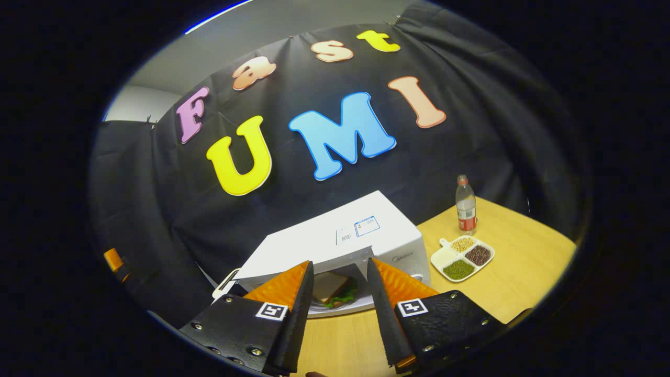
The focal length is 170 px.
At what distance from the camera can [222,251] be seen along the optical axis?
61.6 centimetres

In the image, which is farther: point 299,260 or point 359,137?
point 359,137

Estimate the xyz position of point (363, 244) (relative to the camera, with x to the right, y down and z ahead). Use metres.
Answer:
(0.045, 0.098, 0.261)

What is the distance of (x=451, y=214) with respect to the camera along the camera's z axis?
1.765ft

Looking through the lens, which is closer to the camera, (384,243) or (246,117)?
(384,243)

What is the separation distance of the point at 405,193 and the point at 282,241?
1.544 ft

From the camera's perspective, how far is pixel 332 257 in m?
0.257

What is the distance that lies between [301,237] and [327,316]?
0.277 m

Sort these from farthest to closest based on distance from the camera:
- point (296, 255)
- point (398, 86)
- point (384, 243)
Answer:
point (398, 86)
point (296, 255)
point (384, 243)

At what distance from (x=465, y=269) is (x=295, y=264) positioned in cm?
40.9

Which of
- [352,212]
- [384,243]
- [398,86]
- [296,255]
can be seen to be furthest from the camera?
[398,86]

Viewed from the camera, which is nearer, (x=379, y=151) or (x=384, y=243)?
(x=384, y=243)

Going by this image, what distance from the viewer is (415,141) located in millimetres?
574

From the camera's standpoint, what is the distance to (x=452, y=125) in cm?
55.1

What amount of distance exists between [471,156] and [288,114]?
0.820 meters

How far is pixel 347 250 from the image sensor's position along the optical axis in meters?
0.261

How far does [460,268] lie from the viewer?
29.3 cm

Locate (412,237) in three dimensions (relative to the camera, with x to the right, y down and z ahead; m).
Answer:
(0.115, 0.079, 0.225)

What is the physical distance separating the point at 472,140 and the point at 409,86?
407 millimetres

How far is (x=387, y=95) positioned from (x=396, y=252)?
25.42 inches

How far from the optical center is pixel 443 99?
1.746 ft

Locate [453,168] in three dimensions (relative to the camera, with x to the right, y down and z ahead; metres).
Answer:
(0.502, -0.113, 0.579)

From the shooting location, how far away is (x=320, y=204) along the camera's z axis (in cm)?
61.4
